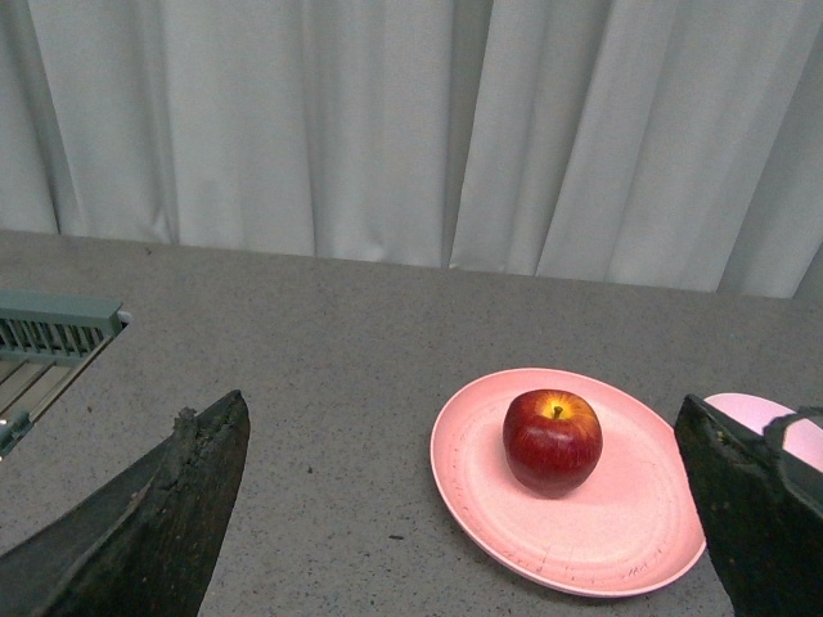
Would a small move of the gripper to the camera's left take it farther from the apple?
yes
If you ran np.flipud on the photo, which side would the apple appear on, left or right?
right
